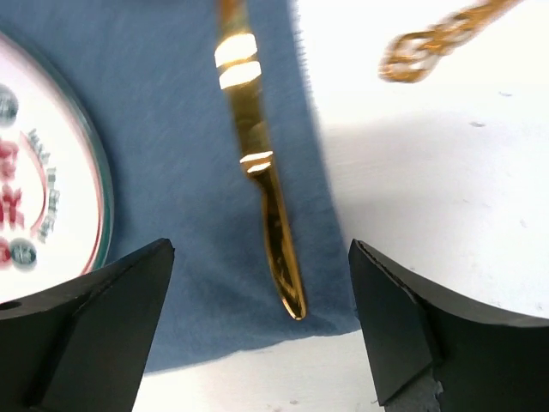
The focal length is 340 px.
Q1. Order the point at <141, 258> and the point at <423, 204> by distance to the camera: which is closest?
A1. the point at <141, 258>

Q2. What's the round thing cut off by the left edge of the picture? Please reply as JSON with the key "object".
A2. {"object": "plate"}

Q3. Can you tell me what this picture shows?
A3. A shiny gold knife lies on a blue cloth beside a decorated plate, with part of an ornate gold object on the white surface at the upper right and two dark gripper jaws in the foreground.

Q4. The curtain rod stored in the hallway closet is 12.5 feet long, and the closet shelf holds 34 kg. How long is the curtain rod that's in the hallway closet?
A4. 12.5 feet

